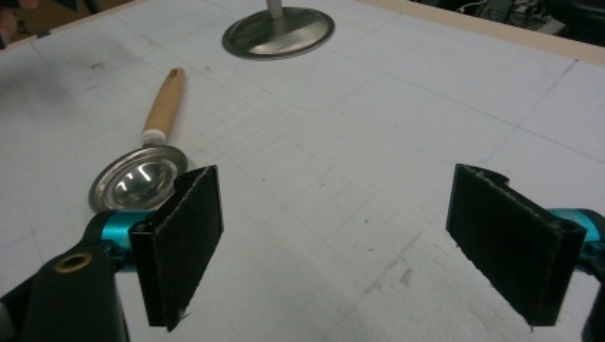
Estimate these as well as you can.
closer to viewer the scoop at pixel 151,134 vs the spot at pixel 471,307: spot at pixel 471,307
